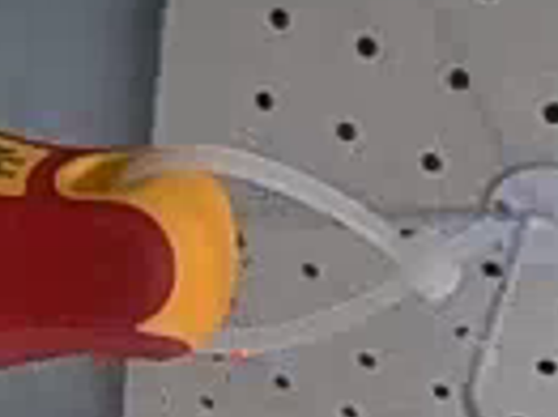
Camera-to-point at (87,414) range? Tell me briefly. 47.6 centimeters or so.
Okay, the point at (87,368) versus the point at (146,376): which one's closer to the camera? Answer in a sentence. The point at (146,376) is nearer.
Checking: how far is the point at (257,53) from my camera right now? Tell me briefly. Roughly 29.6 centimeters.
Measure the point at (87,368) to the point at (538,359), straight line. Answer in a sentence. I get 23.5 centimeters.
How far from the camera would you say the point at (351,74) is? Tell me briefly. 28.6 centimeters or so.
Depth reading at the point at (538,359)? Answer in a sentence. It's about 31.0 centimeters away.
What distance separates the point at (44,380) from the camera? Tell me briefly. Roughly 47.5 centimeters.
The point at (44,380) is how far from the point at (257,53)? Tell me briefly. Just about 25.5 centimeters.
